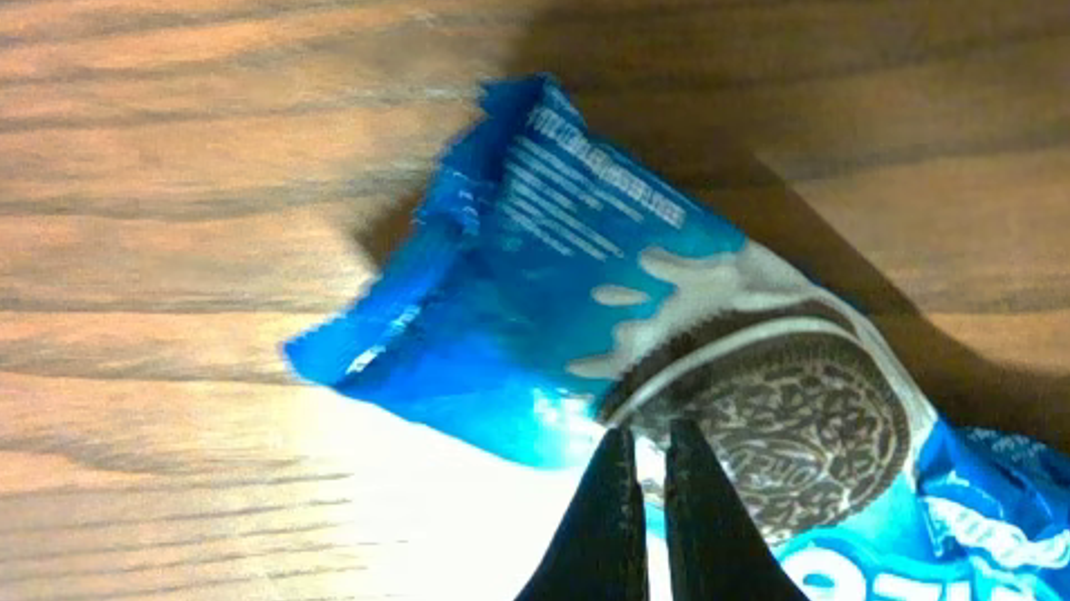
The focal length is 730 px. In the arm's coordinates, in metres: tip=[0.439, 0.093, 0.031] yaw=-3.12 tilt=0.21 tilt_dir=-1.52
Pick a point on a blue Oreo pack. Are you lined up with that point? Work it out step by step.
Blue Oreo pack: pixel (575, 310)
Going straight down, the gripper lands at: (637, 362)
Offset right in the picture ≈ -0.009 m
Offset up in the picture ≈ 0.020 m
Picture right, in the arm's axes = (cos(yaw), sin(yaw)) = (cos(-3.12), sin(-3.12)) = (-1.000, -0.022)
Picture up, in the arm's axes = (-sin(yaw), cos(yaw)) = (0.022, -1.000)
Move = offset right × picture right + offset up × picture up = -0.009 × (-1.000, -0.022) + 0.020 × (0.022, -1.000) = (0.009, -0.020) m
New position = tip + move = (0.439, 0.093) + (0.009, -0.020) = (0.448, 0.073) m
Distance to move = √(0.009² + (-0.020)²) = 0.022 m
Lined up (within 0.02 m)? 0.022 ≥ 0.02, so no
